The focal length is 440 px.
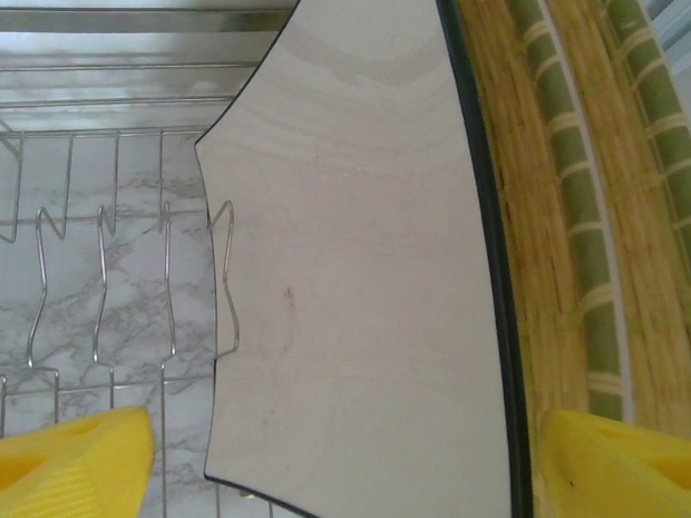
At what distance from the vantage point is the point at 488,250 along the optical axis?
101mm

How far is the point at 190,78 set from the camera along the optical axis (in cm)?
28.0

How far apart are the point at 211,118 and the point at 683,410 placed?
0.314 meters

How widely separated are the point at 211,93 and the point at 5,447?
10.53 inches

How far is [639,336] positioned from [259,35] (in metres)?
0.238

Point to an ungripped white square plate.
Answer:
(354, 269)

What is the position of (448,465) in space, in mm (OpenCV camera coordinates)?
(26, 51, 109)

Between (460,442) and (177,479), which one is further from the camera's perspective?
(177,479)

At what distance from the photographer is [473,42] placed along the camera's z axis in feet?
0.491

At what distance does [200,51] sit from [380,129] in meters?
0.173

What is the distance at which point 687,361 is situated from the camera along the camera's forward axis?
0.391ft

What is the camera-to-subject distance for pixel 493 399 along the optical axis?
0.096 meters

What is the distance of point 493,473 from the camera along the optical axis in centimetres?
9.4

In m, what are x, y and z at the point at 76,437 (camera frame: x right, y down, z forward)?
(-0.047, 0.031, 0.075)

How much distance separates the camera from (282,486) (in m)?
0.192

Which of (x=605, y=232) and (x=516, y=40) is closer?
(x=605, y=232)

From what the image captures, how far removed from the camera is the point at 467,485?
10.1cm
